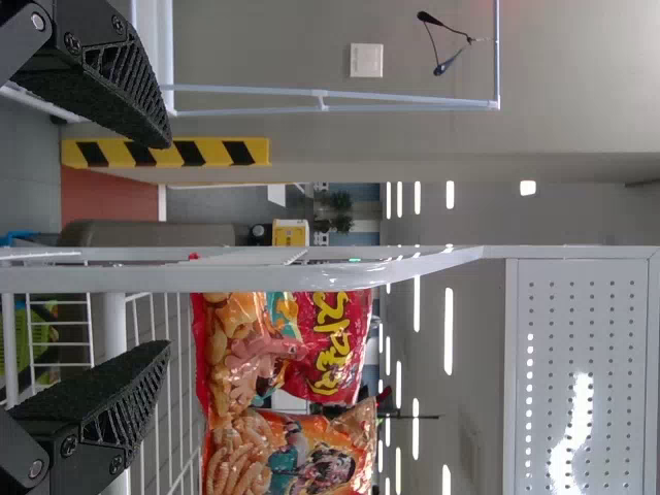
Depth check: is the spot at pixel (549,301) in front of the spot at pixel (34,281) from the camera's point of view?
No.

Estimate depth: the red bag near (330,345). [mm]
421

600 millimeters: is the spot at pixel (539,52) farther than that from the camera?
Yes.

What is the Euclidean distance between the spot at pixel (268,120) and the red bag near (330,345), in mm?
1214

If I'm looking through this camera, how far away is the spot at pixel (293,59), in mm?
1451

Quick check: how far is the spot at pixel (34,281) from the spot at pixel (394,161), in mm?
1433

